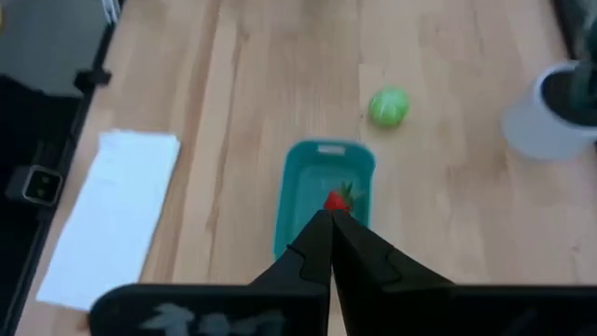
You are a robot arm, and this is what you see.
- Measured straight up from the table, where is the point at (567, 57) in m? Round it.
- Its height is 0.00 metres.
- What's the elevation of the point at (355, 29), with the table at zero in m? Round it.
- Its height is 0.00 metres.
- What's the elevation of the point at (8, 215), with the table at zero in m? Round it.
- Its height is 0.02 metres.
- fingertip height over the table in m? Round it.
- I'd estimate 0.27 metres.
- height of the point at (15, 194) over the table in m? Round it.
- Its height is 0.05 metres.
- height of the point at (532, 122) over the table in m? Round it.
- It's 0.05 metres up.
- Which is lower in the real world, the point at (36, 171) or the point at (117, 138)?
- It's the point at (117, 138).
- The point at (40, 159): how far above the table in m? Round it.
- It's 0.04 metres up.
